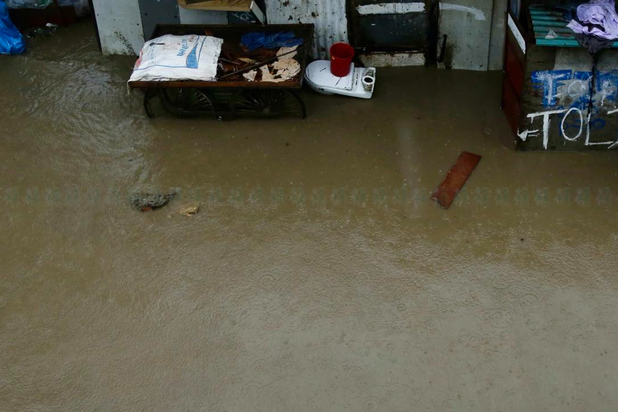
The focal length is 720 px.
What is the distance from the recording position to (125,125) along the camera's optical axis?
9.47 meters

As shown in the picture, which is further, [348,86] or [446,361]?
[348,86]

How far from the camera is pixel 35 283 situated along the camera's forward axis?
7.89 metres

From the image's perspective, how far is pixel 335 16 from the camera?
369 inches

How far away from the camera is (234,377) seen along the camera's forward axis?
6907 millimetres

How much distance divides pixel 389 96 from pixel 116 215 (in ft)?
12.1

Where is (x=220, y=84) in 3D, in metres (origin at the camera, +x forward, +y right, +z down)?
(8.80, -1.05, -1.47)

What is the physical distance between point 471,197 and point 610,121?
6.39 feet

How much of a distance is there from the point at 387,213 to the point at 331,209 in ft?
2.12

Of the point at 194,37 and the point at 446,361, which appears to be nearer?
the point at 446,361

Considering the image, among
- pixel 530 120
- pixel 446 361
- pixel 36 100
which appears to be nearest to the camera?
pixel 446 361

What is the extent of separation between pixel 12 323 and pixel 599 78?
22.0 feet

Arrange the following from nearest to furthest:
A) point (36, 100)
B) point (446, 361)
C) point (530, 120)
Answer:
point (446, 361)
point (530, 120)
point (36, 100)

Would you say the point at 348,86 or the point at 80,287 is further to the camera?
the point at 348,86

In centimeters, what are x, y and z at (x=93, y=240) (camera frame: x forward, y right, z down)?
(822, -229, 36)

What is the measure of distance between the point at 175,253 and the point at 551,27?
4.82 metres

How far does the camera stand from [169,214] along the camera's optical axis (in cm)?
838

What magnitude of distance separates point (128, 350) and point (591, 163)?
18.2 feet

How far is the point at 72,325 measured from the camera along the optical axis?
750cm

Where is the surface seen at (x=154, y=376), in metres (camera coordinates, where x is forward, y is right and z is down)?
(7.01, -1.40, 1.56)

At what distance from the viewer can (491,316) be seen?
23.1 ft

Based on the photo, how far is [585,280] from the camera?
722cm

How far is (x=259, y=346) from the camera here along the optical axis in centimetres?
710
